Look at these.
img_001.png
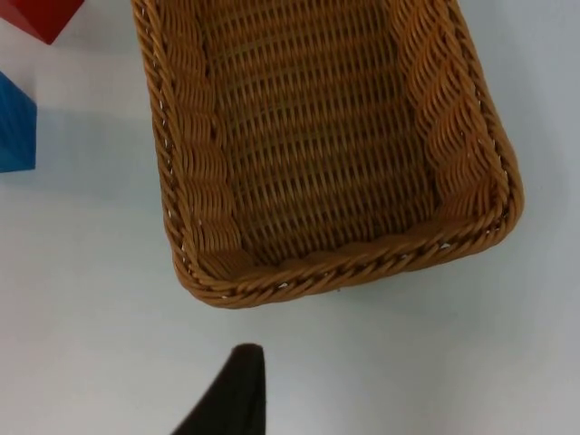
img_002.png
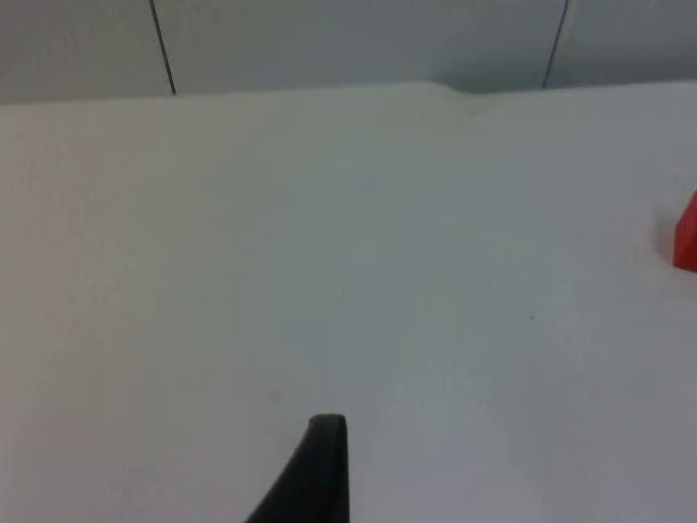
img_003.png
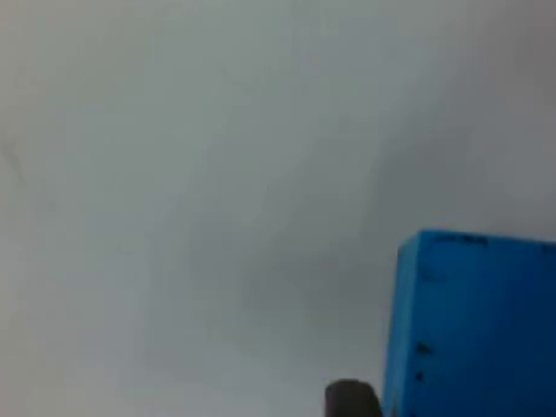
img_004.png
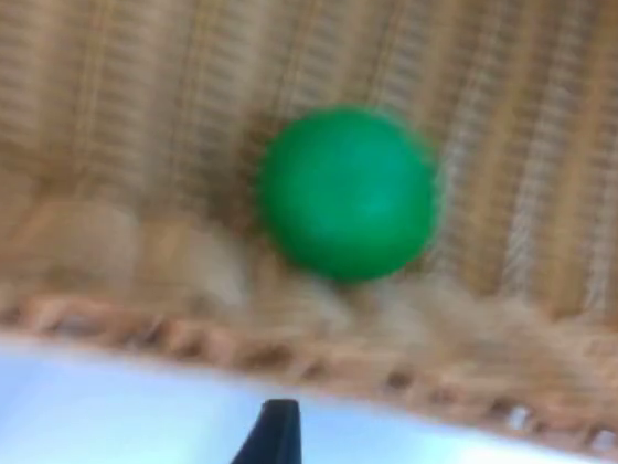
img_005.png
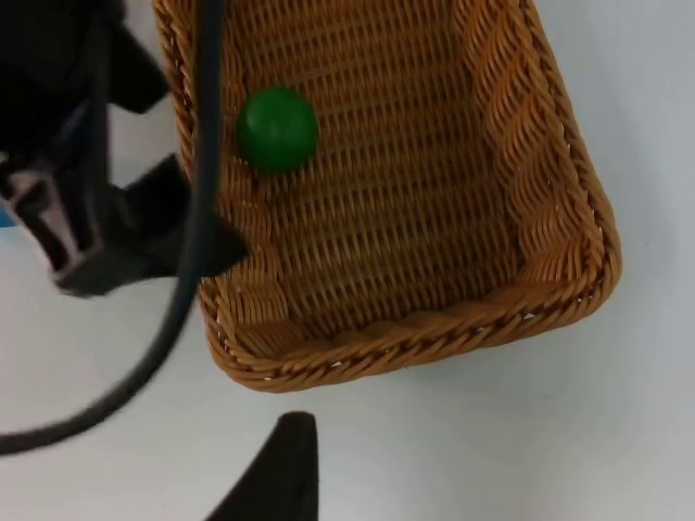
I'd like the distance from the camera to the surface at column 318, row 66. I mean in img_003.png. 7.6 inches.
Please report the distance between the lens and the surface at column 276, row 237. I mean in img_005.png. 14.3 inches.
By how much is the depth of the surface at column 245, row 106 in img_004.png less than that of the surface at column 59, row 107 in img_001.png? 8.3 inches.
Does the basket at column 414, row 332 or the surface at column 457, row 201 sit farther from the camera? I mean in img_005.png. The surface at column 457, row 201.
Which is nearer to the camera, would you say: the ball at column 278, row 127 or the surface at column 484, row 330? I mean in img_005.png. The surface at column 484, row 330.
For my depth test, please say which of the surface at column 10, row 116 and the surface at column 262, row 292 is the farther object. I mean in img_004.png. The surface at column 10, row 116.
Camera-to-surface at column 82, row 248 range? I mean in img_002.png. 22.3 inches.
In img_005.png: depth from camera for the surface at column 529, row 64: 12.9 inches.
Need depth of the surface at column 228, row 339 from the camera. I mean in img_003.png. 7.4 inches.
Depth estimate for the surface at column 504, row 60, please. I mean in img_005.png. 13.7 inches.
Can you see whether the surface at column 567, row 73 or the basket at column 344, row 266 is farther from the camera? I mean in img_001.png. The surface at column 567, row 73.
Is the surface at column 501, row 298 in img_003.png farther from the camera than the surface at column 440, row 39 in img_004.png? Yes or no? No.
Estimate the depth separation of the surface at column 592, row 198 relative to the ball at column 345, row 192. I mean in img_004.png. 2.0 inches.
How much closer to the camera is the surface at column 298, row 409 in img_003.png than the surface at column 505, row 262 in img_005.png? 6.7 inches.
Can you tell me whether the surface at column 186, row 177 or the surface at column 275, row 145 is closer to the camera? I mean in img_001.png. The surface at column 186, row 177.
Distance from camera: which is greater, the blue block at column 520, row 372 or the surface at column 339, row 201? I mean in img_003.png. The surface at column 339, row 201.
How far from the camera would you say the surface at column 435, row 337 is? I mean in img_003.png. 4.1 inches.
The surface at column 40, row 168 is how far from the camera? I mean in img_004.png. 6.8 inches.
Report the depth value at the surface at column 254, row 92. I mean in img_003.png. 7.6 inches.
